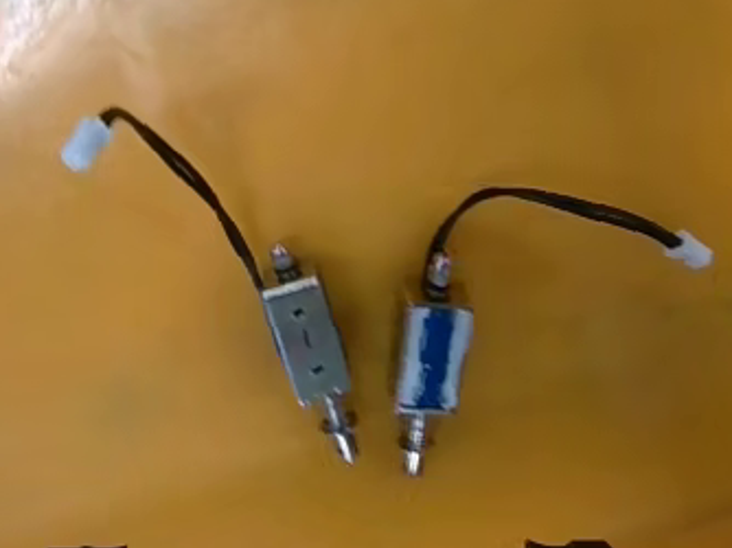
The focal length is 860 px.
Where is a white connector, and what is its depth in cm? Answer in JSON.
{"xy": [82, 150], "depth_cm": 19.6}
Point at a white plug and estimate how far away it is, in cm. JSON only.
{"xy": [689, 253], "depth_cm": 18.4}
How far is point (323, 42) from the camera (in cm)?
19.7
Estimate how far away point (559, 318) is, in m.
0.217
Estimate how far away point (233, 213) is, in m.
0.204
